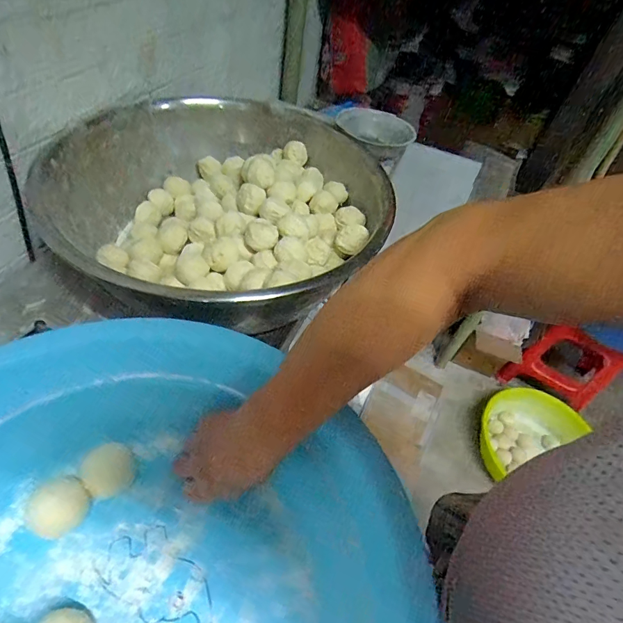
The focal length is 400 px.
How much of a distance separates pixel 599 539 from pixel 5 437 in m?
0.531

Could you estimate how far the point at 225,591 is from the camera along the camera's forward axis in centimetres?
43.2

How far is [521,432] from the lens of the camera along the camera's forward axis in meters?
1.736

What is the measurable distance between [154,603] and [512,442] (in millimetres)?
1664

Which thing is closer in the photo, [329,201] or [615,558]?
[615,558]

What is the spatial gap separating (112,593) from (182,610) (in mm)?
77

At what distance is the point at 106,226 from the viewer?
72.4 cm

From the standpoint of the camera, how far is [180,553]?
0.451 m

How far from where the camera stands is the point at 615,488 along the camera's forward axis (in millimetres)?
253

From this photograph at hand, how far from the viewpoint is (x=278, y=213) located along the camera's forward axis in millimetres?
671

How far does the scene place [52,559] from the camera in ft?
1.405

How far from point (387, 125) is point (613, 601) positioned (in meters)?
1.171

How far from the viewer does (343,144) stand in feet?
2.641

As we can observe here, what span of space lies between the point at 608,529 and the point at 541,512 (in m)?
0.072

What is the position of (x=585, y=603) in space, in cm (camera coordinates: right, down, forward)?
(17.1, 18.2, 24.7)

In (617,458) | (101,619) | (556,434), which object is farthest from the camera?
(556,434)

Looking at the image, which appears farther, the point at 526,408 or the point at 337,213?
the point at 526,408

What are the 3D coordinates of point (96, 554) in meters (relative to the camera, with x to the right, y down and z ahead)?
(-0.240, 0.271, 0.441)

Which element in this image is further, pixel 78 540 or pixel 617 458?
pixel 78 540

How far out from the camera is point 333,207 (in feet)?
2.400

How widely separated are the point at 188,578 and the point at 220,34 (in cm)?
99.4

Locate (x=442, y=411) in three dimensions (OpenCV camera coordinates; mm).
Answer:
(600, 460, 1808)

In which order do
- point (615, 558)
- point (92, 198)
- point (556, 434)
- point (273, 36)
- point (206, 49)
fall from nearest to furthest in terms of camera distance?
point (615, 558), point (92, 198), point (206, 49), point (273, 36), point (556, 434)
